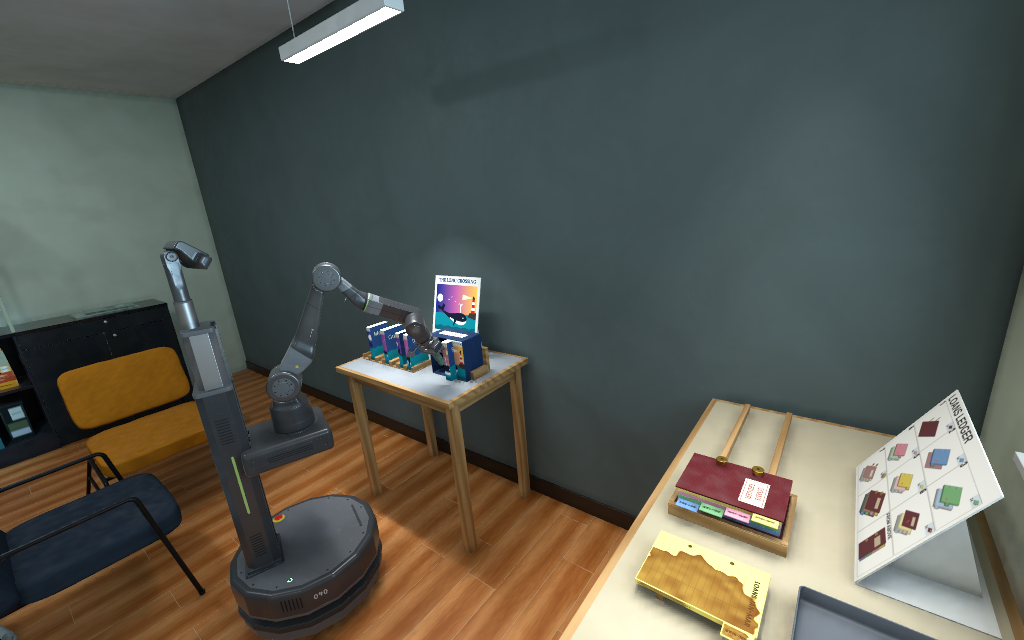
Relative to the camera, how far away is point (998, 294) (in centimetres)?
109.0

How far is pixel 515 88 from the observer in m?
1.761

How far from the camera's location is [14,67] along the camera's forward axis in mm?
2818

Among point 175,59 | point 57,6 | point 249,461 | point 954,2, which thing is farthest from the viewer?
point 175,59

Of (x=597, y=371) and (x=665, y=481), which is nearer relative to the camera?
(x=665, y=481)

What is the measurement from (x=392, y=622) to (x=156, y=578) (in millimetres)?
1197

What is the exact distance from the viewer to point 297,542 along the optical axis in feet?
5.799

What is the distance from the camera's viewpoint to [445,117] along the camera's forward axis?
2025mm

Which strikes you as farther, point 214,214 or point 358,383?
point 214,214

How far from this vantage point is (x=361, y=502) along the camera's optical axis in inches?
77.81

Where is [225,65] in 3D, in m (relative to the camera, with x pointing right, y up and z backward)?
(-2.066, 1.835, -3.105)

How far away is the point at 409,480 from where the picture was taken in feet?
8.228

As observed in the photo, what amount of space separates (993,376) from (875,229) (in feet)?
1.577

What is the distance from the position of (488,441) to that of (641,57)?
6.463ft

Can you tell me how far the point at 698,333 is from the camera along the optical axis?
62.08 inches

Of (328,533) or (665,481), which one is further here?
(328,533)

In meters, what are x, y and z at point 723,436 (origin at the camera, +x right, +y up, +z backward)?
(0.654, -0.360, -1.331)

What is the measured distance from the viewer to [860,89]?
1.143m

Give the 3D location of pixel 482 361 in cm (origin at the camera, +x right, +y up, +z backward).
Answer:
(-13.3, -18.7, -194.3)

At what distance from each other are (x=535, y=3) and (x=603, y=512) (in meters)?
2.192

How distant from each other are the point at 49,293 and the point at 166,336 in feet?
2.692

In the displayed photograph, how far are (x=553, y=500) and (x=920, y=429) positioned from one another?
1.606 metres

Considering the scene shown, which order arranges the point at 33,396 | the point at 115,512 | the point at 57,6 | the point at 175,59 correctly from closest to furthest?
the point at 115,512, the point at 57,6, the point at 175,59, the point at 33,396
